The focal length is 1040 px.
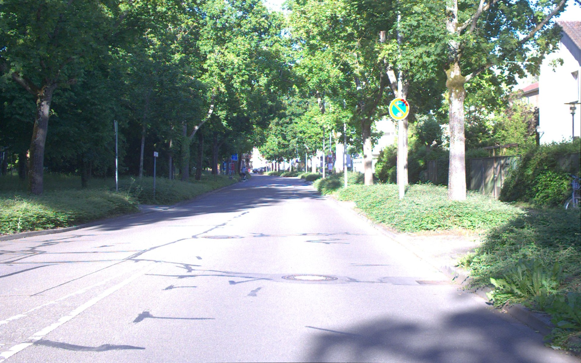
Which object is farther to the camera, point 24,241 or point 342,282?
point 24,241

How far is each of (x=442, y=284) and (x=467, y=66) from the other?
10.7 metres

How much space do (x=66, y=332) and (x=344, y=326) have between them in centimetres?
267

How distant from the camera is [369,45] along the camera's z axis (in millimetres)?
39613

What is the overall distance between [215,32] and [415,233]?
149 feet

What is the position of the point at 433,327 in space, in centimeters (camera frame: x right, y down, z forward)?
(140, 144, 1004)

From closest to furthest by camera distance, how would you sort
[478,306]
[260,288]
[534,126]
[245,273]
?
[478,306]
[260,288]
[245,273]
[534,126]

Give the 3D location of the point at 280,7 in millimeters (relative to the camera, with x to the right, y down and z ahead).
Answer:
(-606, -12027, 73804)

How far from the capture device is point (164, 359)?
8149mm

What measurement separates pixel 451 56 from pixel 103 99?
27.0 metres

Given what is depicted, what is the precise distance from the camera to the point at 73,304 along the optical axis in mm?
11043

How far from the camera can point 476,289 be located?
44.0 feet

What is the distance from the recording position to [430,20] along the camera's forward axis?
24.9 meters

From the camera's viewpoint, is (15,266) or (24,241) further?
(24,241)

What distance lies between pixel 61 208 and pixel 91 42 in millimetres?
6411

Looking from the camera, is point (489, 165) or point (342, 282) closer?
point (342, 282)

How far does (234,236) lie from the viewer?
22.4 m

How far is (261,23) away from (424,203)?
43756 millimetres

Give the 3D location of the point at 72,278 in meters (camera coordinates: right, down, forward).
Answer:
(-2.91, 1.34, 13.95)

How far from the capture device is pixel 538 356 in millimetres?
8567

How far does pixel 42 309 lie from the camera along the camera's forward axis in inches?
420

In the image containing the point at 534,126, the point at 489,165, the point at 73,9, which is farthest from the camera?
the point at 534,126

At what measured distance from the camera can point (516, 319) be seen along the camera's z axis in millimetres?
10843
